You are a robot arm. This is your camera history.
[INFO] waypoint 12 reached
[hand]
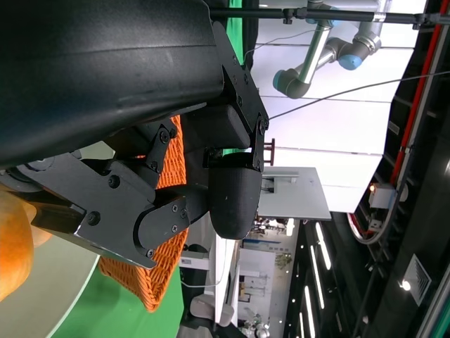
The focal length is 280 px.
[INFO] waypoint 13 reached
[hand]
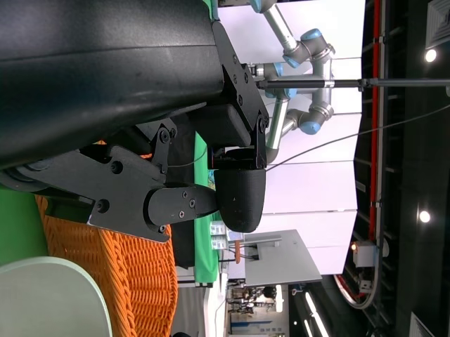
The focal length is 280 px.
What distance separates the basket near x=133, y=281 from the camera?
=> 0.4 metres
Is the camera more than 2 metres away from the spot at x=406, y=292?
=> yes
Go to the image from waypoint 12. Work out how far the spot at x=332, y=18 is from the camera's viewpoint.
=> 0.7 metres
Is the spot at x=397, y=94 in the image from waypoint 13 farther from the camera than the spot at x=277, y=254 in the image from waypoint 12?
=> no
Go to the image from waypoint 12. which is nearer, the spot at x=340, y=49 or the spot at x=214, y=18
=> the spot at x=214, y=18
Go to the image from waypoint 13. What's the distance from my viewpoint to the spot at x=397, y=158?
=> 3.6 metres
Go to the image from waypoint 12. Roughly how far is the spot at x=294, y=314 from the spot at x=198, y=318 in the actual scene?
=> 4.9 metres
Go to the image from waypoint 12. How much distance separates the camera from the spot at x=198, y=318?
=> 1.8 metres
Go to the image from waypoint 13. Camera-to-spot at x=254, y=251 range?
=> 1.6 metres
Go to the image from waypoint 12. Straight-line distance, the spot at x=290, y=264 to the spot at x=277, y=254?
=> 0.3 metres
